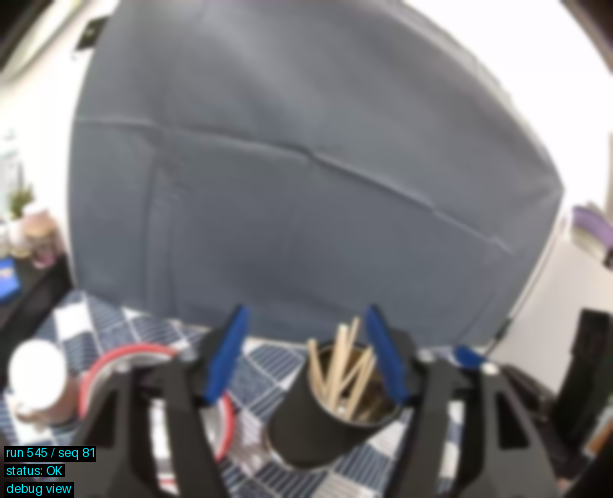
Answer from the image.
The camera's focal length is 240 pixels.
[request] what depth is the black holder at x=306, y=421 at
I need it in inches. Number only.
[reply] 6.5
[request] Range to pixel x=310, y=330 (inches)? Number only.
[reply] 15.9
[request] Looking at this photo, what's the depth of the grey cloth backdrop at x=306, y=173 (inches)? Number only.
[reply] 11.0
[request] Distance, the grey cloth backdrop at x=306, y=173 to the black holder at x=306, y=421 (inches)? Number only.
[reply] 10.6
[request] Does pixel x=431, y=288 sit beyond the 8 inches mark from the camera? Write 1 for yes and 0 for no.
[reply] 1
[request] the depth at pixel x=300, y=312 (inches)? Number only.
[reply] 15.0
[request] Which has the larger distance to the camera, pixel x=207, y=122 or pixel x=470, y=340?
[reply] pixel x=470, y=340
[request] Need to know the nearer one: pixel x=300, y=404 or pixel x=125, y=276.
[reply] pixel x=300, y=404
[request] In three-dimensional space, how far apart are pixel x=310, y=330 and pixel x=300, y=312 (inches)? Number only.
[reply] 1.9
